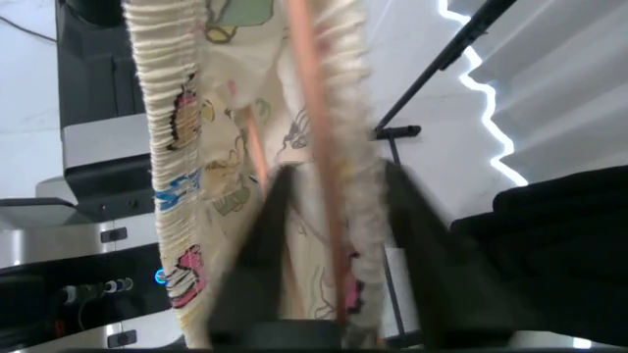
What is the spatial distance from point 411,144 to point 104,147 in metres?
1.100

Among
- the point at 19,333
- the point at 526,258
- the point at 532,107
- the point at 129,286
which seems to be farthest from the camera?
the point at 532,107

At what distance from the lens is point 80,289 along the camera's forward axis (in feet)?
1.002

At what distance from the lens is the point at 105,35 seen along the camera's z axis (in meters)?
0.372

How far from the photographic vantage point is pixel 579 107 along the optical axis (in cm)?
104.0

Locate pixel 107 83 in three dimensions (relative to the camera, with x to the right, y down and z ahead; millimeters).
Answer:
(-238, -108, 365)

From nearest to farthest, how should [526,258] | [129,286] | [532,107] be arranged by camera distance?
[129,286] → [526,258] → [532,107]

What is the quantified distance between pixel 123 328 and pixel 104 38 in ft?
1.082

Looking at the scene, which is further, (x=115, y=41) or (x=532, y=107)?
(x=532, y=107)

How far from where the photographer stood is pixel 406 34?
1360 mm

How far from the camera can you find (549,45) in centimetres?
109.8

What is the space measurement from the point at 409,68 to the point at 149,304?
129.1 centimetres

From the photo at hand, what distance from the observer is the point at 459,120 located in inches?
51.05

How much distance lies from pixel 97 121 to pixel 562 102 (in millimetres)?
1346

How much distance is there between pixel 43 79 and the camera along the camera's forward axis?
3.321ft

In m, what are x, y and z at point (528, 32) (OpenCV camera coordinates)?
(0.802, -0.532, 1.160)

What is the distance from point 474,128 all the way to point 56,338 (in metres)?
1.392

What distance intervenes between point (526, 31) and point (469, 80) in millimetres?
255

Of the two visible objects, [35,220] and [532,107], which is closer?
[35,220]

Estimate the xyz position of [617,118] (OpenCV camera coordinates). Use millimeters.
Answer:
(918, -175, 939)

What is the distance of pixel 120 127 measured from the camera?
35.5cm

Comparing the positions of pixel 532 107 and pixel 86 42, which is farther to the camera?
pixel 532 107

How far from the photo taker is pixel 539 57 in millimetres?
1142
